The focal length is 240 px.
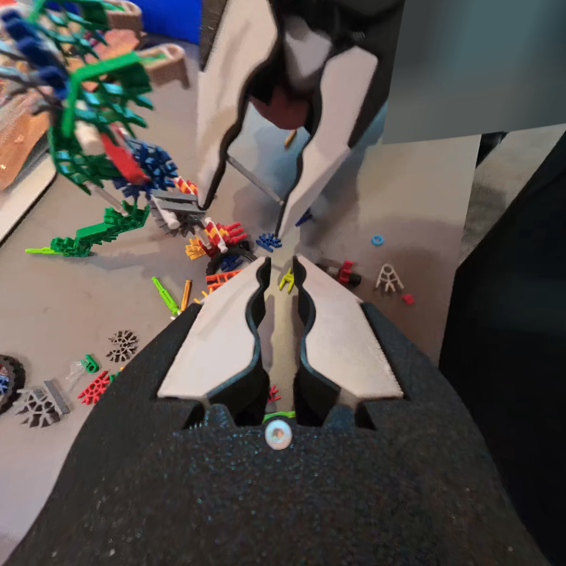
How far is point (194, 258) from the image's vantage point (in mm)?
201

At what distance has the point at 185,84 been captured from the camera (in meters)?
0.09

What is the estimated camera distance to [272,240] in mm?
205

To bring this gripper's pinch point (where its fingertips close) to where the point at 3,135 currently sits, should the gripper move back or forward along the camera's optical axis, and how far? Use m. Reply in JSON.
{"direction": "forward", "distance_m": 0.074}

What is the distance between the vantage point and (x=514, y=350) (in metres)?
0.13

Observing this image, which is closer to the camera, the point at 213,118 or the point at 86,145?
the point at 86,145

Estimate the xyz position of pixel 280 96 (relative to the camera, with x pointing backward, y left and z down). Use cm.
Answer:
(-16.2, 0.2, -12.7)

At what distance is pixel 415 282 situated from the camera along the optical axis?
19.7 cm

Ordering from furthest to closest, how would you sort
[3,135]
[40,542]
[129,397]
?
[3,135] → [129,397] → [40,542]

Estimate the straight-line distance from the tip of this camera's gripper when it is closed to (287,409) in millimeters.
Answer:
104

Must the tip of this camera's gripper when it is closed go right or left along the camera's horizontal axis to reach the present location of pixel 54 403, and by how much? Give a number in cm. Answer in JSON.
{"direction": "left", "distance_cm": 15.3}

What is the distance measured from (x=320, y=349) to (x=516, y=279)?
0.509ft

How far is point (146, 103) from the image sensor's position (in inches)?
3.56

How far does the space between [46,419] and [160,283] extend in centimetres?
11.2

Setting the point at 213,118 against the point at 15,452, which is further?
the point at 15,452

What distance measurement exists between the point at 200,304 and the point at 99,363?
5.44 inches

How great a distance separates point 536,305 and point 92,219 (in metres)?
0.33

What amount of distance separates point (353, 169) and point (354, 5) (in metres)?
0.14

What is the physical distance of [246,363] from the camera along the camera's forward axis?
0.07 metres

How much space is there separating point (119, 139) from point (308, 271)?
11.0 centimetres

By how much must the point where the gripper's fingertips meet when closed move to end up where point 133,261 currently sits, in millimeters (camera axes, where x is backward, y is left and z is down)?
(-49, 127, -2)

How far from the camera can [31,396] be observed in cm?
16.2

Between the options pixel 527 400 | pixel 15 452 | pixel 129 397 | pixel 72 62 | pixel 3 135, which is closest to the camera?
pixel 129 397

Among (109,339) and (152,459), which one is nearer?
(152,459)

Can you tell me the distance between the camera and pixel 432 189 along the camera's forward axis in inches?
9.04

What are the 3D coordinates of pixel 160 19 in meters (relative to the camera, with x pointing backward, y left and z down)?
(-0.290, 0.150, -0.321)

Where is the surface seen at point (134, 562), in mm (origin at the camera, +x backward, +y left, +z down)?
(-36, 23, 43)
